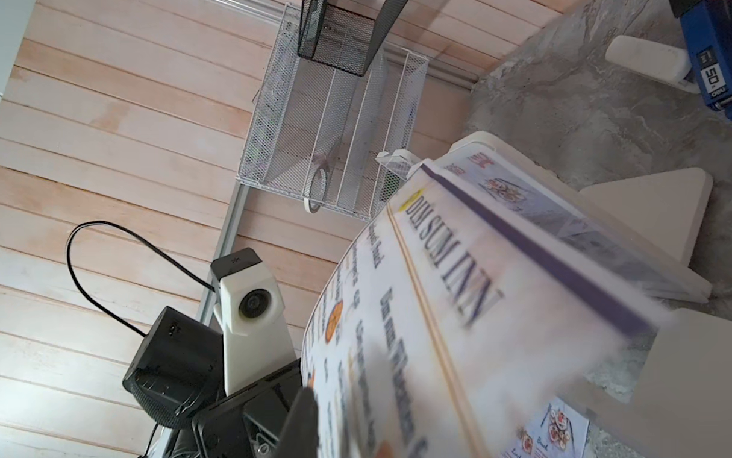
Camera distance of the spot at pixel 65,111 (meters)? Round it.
0.78m.
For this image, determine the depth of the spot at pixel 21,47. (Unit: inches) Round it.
30in.
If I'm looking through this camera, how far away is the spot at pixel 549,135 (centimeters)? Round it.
58cm.
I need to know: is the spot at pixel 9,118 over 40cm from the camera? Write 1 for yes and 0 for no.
1
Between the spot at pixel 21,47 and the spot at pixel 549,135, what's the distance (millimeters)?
1002mm.
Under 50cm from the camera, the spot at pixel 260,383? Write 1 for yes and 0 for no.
1
